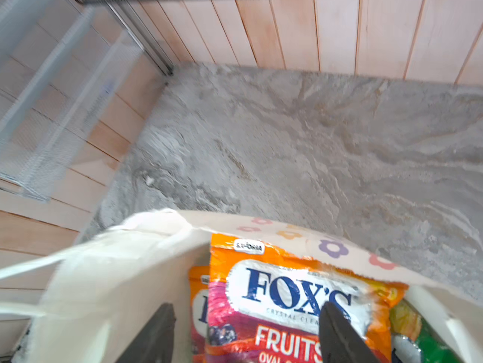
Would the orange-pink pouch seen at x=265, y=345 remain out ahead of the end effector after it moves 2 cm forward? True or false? True.
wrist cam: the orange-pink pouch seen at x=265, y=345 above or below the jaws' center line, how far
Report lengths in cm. 7.4 cm down.
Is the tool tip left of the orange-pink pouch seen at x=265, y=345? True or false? True.
